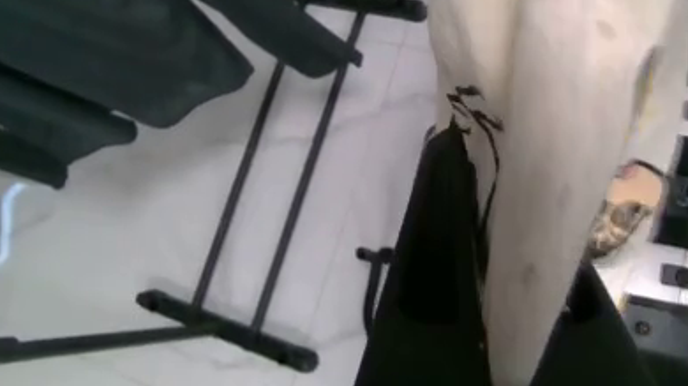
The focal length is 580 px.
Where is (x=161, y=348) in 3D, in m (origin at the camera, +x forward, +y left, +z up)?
(1.229, 0.361, -0.312)

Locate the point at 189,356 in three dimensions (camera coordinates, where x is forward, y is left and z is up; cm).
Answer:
(120.0, 29.8, -32.4)

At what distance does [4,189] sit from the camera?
142.4 cm

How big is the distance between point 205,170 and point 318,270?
347 mm

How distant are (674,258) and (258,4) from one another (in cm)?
56.1

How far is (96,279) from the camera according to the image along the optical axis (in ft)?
4.347

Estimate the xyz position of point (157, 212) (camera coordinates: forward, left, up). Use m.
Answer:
(1.297, 0.393, -0.040)

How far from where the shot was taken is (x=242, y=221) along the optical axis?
1.212 meters

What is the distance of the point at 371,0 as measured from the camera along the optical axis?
46.72 inches

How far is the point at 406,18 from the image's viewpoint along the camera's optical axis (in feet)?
3.786

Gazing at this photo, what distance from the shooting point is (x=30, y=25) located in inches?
25.76

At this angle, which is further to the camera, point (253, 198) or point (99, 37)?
point (253, 198)

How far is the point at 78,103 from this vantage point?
2.627 ft

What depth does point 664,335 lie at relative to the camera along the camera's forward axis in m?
0.326

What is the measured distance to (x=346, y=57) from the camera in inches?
35.73

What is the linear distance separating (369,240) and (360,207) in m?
0.069

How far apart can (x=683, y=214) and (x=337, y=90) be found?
919 mm

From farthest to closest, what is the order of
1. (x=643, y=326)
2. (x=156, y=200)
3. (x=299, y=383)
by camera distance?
(x=156, y=200) > (x=299, y=383) > (x=643, y=326)

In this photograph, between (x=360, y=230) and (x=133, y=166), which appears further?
(x=133, y=166)

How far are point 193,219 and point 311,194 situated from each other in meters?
0.272

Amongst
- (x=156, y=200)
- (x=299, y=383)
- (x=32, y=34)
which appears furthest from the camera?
(x=156, y=200)

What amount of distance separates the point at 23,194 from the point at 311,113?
73.4 cm
